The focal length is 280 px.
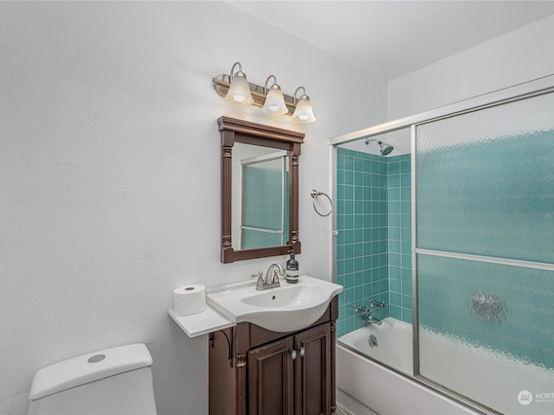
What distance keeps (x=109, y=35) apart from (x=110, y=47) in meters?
0.05

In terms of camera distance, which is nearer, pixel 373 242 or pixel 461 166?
pixel 461 166

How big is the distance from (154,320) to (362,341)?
1623 millimetres

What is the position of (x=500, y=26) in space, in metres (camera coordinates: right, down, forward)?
(1.47, -1.19, 1.85)

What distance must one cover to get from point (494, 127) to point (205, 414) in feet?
6.82

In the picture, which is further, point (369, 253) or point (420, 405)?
point (369, 253)

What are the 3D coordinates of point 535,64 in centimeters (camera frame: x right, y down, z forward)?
(167, -92, 181)

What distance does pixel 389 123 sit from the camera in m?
1.80

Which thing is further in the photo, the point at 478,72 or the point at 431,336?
the point at 478,72

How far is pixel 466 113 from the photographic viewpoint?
145 cm

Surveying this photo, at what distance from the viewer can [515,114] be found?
50.9 inches

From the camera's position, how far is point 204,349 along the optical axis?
58.8 inches

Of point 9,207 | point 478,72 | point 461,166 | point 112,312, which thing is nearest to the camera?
point 9,207

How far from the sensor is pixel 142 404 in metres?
1.13

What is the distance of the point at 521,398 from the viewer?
1334 millimetres

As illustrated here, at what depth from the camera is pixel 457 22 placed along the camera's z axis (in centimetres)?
181

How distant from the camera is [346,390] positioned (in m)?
1.96

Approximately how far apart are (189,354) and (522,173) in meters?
1.83

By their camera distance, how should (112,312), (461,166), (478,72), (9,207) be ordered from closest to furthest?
(9,207)
(112,312)
(461,166)
(478,72)

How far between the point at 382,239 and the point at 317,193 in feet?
3.13

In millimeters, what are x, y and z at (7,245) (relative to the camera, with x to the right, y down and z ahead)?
(-1010, 145, 1055)

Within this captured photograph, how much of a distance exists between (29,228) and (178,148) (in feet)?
2.24

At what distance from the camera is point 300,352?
1.42 meters
